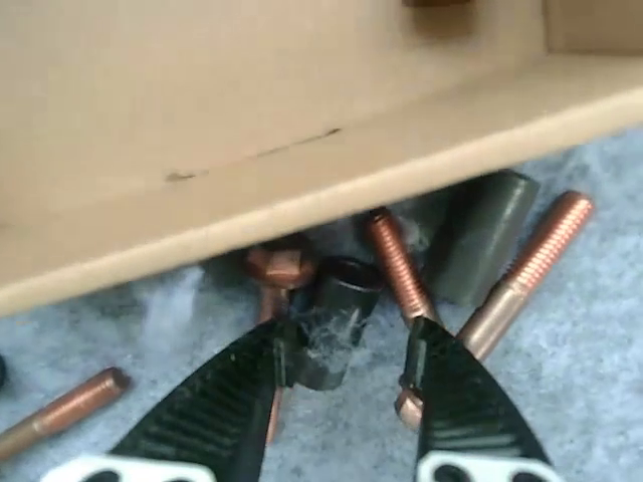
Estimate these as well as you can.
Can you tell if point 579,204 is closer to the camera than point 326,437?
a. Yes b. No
a
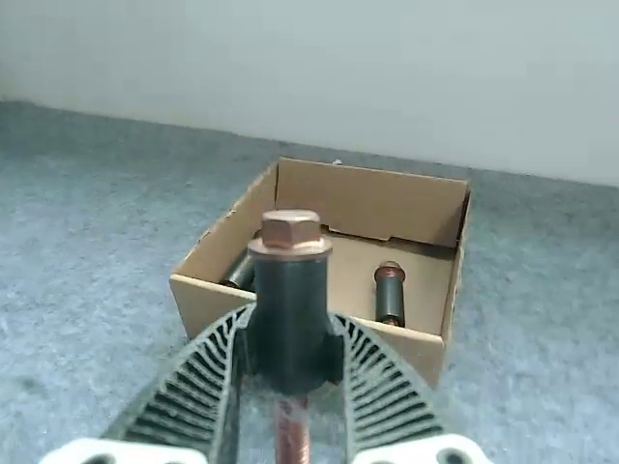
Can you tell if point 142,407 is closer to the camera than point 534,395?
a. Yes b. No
a
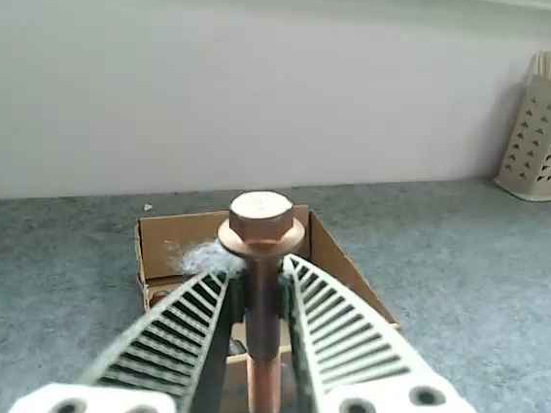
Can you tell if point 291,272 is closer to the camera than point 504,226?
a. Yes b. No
a
